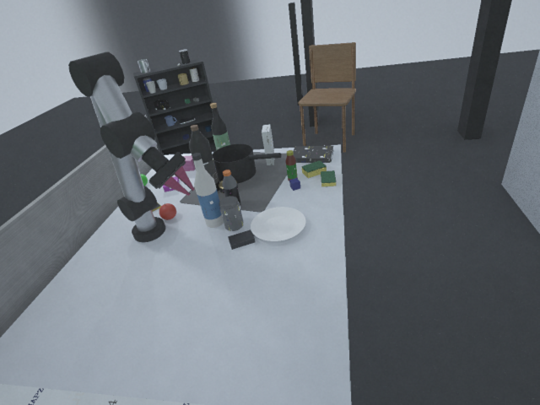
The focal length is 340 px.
Input: From the camera, how far is the sponge seen at column 328, row 178, in m? Tell me briefly.
Output: 1.46 meters or so.
Input: From the camera, how far is the jar seen at column 231, row 213, in m? Tell me briefly.
Output: 1.23 meters or so.
Input: From the camera, how far is the box seen at column 241, row 240, in m? Tell me briefly.
Output: 1.20 meters or so.
Input: From the camera, how far is the bottle seen at column 218, row 128, in m? Tell me briefly.
Output: 1.69 meters or so.
Input: From the camera, how far is the surface at column 132, row 218, in m? Tell me briefly.
Output: 1.25 meters or so.
Input: From the camera, how far is the surface at column 391, row 221, in m? Tell me briefly.
Output: 2.18 meters or so.
Input: Guess how far the surface at column 271, row 163 is from the lens. Report lengths in m. Tell me briefly.
Output: I'd say 1.68 meters.
Input: Camera distance of the surface at column 290, row 214, in m? Tell me briefly.
Output: 1.31 meters or so.
